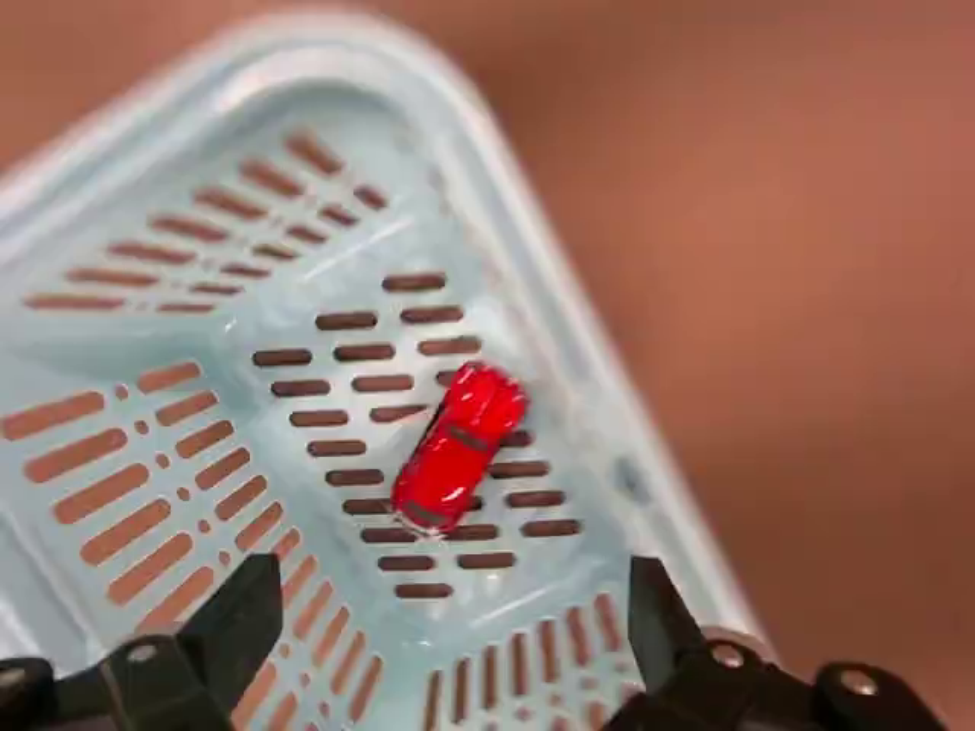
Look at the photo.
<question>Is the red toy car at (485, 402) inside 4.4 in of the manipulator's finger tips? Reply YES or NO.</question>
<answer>NO</answer>
